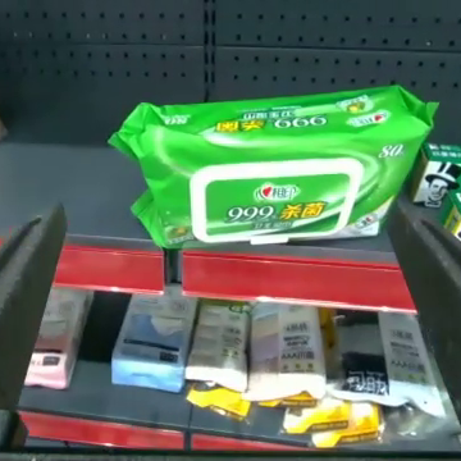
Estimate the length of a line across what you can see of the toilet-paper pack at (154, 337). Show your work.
Actual size ≈ 11.9 cm
Opposite edges: (120, 332), (188, 343)
Apparent size = sqrt((188 - 120)^2 + (343 - 332)^2) = 69 px
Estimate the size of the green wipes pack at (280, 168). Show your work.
Actual size ≈ 18.9 cm
Opposite edges: (145, 178), (413, 159)
Apparent size = sqrt((413 - 145)^2 + (178 - 159)^2) = 269 px
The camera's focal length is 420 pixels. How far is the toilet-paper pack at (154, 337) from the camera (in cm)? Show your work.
Depth = focal length * actual size / apparent size = 420 * 11.9 / 69 = 72.4 cm
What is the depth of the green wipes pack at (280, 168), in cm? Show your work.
Depth = focal length * actual size / apparent size = 420 * 18.9 / 269 = 29.5 cm
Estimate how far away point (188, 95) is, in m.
0.582
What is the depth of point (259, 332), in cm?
73.1
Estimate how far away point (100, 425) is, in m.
0.660
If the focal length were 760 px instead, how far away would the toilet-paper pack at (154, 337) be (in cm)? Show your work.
Depth = focal length * actual size / apparent size = 760 * 11.9 / 69 = 131.1 cm
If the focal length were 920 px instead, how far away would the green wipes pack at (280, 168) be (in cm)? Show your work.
Depth = focal length * actual size / apparent size = 920 * 18.9 / 269 = 64.6 cm
